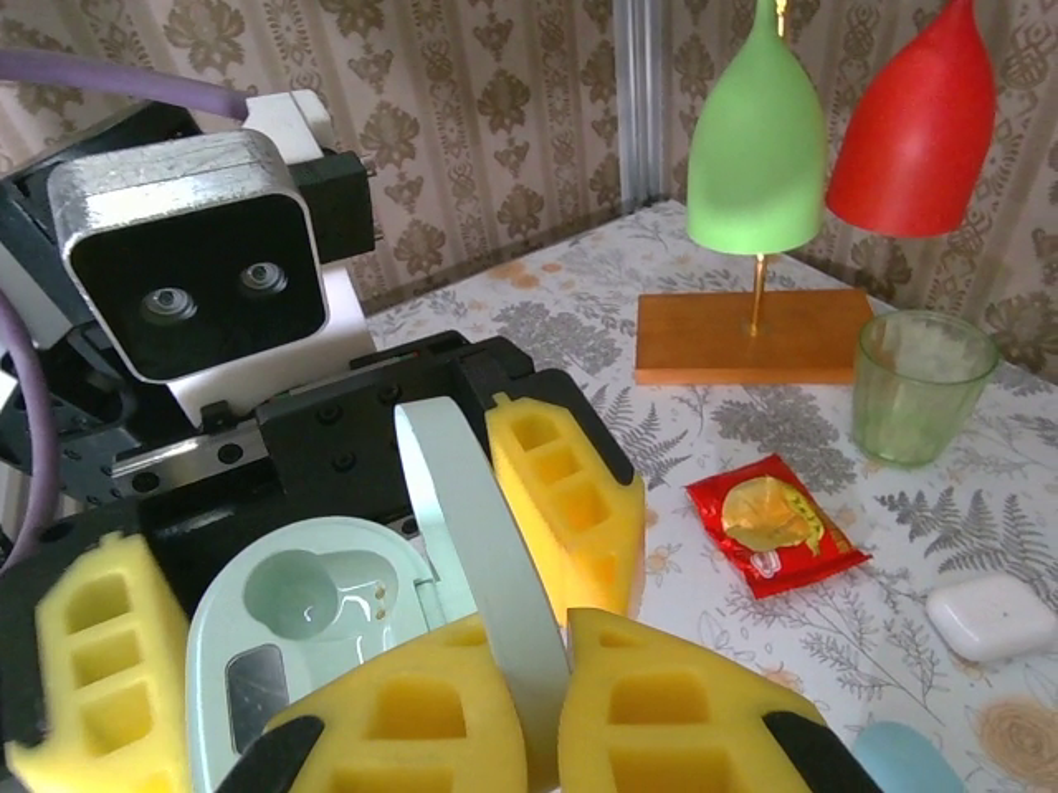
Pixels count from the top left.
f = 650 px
Asked which side of the red packet at x=769, y=527 the green cup is on, which answer would be the truth, right or left?
[a] left
[b] right
b
Drag the green cup horizontally toward the nearest side edge of the frame. Which of its sides is at the front, left or right?
[a] left
[b] right
b
